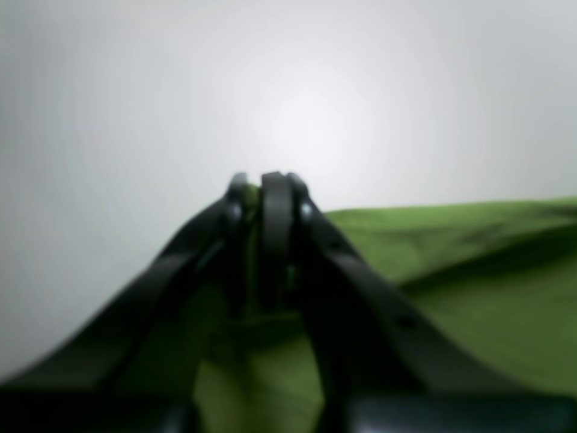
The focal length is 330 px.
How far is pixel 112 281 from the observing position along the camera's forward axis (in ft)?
0.492

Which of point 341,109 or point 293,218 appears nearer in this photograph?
point 293,218

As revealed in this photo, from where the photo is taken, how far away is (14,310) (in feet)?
0.472

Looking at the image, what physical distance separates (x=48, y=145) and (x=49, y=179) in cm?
1.8

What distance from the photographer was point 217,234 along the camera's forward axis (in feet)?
0.303

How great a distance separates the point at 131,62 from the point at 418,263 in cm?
17.7

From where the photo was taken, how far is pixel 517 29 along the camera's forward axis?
7.54 inches

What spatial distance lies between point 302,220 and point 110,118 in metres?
0.127

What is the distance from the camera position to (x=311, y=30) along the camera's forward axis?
0.587 ft

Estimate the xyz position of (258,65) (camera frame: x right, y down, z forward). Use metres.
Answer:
(-0.016, -0.080, 0.174)

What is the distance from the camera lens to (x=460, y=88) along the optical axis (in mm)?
181

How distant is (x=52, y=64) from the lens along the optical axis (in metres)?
0.166

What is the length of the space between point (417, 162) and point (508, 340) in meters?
0.091

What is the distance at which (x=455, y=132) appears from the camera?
17.7cm

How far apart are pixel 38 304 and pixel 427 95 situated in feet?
0.727

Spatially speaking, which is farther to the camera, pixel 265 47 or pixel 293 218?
pixel 265 47

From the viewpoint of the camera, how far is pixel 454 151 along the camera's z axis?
175 mm

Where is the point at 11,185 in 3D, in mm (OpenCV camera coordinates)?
(-141, -16, 154)

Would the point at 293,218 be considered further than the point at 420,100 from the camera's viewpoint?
No

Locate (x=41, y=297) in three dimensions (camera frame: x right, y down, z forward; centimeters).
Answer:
(-11.9, 3.9, 14.6)

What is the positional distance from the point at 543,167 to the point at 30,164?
0.864ft
